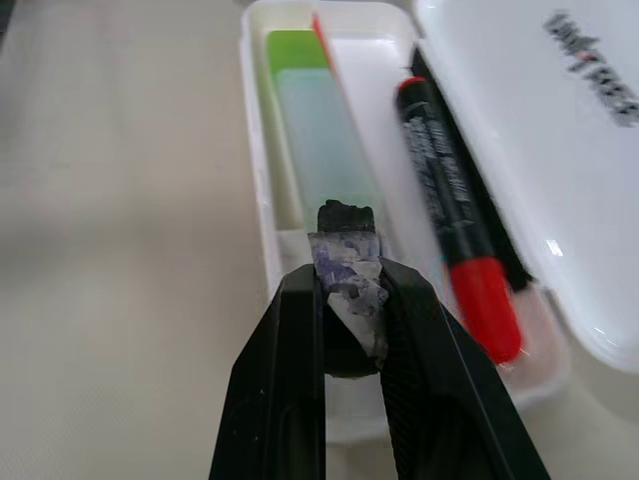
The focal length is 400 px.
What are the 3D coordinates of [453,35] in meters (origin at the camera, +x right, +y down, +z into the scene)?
(0.065, -0.095, 0.181)

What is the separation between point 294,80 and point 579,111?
0.105 m

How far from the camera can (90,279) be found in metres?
0.132

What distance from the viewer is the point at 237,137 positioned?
17.1 cm

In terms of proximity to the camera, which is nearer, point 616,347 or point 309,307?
point 309,307

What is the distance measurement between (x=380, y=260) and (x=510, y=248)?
0.072m

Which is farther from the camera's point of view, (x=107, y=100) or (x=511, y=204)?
(x=107, y=100)

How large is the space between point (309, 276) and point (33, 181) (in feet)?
0.426

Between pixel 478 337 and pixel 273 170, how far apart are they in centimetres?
9.9

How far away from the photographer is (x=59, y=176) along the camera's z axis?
0.153 m

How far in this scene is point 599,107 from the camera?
12.3 centimetres

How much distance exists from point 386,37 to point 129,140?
142 millimetres

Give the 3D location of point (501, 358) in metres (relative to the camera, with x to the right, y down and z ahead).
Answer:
(0.058, 0.037, 0.121)

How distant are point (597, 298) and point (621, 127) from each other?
52 mm

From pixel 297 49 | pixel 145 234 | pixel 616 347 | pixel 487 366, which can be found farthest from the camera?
pixel 297 49

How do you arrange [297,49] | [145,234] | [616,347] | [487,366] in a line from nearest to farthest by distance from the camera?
[487,366] < [616,347] < [145,234] < [297,49]

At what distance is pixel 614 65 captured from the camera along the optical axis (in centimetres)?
12.0

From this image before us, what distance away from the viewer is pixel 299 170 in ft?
0.467

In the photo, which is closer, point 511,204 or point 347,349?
point 347,349

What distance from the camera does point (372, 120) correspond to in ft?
0.600

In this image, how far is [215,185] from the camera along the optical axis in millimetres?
156

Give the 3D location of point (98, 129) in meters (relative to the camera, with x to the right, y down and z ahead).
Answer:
(-0.092, -0.047, 0.167)

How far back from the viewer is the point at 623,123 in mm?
117
